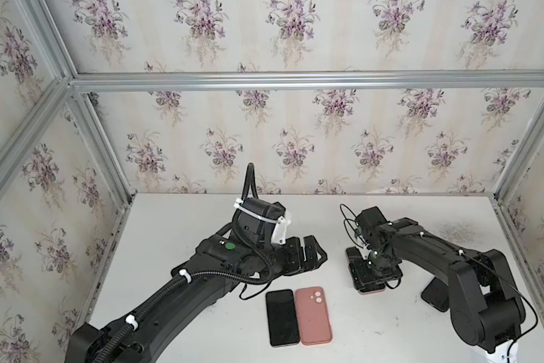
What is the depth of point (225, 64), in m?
1.010
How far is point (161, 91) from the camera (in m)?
1.057
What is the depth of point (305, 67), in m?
1.013
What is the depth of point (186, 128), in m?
1.138
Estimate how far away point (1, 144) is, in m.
0.766
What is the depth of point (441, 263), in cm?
64.5
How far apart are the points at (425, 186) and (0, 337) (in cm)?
115.9
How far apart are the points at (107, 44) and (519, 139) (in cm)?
113.3
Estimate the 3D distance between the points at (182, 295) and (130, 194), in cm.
85.3
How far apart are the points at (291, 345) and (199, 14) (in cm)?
79.5
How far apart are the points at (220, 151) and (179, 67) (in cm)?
25.7
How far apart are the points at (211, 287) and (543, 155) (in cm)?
101.5
